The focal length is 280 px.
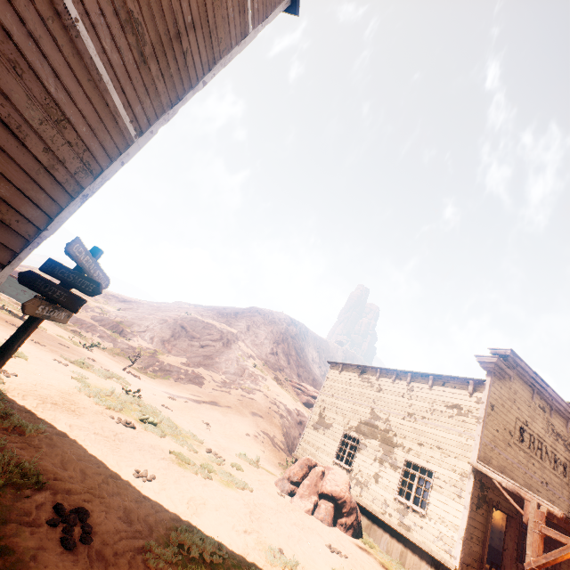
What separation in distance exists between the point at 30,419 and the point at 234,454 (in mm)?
10217

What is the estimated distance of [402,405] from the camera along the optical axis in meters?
13.7

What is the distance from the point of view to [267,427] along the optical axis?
24.4 meters

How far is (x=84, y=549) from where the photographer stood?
10.9ft

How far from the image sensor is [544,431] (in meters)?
12.7

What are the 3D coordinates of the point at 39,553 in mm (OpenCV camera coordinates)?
(-2559, 2801, 2973)

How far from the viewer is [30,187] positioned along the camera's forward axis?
371 centimetres

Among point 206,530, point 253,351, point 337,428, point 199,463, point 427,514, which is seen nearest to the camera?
point 206,530

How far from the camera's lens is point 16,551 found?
112 inches

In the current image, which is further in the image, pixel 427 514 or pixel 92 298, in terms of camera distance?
pixel 92 298

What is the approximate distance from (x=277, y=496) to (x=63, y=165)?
1188cm

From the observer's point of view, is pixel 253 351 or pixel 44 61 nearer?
pixel 44 61

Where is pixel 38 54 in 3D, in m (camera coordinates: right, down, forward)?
(-2.79, -2.61, 3.23)

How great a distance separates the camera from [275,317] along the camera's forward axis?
65.3 metres

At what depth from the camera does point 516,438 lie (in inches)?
455

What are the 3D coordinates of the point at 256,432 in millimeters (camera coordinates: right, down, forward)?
(-2199, 11556, 22344)

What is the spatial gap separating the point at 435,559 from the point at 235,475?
23.7 feet

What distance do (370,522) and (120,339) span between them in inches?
1283

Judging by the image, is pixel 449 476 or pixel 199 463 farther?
pixel 449 476

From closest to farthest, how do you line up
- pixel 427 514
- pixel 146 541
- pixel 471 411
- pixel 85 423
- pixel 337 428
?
pixel 146 541, pixel 85 423, pixel 427 514, pixel 471 411, pixel 337 428

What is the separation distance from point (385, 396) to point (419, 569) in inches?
253

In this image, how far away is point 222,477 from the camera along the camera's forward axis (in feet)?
29.8

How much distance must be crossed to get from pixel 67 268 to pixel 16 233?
1.26 meters
